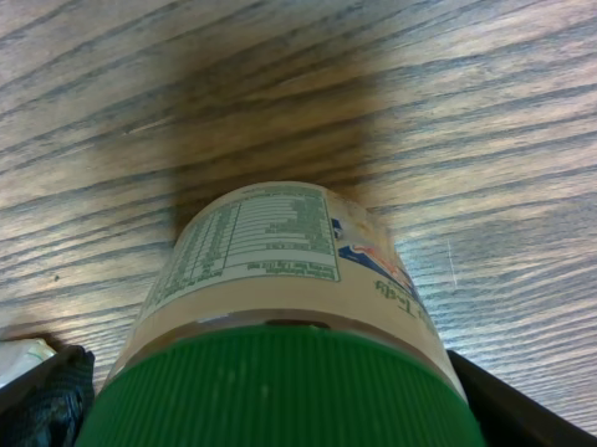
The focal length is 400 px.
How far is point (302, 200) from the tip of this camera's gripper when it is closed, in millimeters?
41

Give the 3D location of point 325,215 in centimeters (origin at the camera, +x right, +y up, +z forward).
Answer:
(0.6, 0.2, 9.5)

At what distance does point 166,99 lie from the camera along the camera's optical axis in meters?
0.101

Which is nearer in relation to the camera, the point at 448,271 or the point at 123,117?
the point at 123,117

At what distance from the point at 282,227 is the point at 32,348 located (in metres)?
0.103

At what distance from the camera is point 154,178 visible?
0.110 metres

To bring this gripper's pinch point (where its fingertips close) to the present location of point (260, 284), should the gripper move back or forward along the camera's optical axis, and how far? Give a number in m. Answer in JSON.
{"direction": "back", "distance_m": 0.027}

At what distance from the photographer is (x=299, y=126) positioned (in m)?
0.105

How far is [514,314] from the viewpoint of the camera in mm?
133

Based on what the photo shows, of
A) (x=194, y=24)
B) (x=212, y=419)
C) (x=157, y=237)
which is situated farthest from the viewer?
(x=157, y=237)

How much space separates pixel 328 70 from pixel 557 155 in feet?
0.214

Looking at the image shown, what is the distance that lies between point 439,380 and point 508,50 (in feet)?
0.261

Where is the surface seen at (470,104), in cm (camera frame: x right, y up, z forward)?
(4.3, 3.0, 10.4)

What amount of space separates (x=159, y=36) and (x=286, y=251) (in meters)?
0.062

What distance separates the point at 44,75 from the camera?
0.097 m

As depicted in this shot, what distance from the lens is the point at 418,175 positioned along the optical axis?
0.112m

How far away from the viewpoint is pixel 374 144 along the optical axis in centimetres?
10.8

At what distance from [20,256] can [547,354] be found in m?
0.175

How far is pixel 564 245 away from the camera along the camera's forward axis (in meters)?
0.123

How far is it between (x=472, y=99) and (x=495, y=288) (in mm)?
60

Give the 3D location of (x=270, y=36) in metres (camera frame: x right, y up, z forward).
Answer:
(-0.007, 0.045, 0.096)

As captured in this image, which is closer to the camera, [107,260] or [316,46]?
[316,46]

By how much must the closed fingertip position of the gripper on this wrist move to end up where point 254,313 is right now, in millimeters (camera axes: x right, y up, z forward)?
(0, 20, -33)

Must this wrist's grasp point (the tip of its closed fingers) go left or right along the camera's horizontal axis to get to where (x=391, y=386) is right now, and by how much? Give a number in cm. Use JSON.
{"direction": "right", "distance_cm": 2.0}

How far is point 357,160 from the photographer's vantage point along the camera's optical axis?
0.110 metres

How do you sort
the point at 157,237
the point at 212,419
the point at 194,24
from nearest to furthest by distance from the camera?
the point at 212,419
the point at 194,24
the point at 157,237
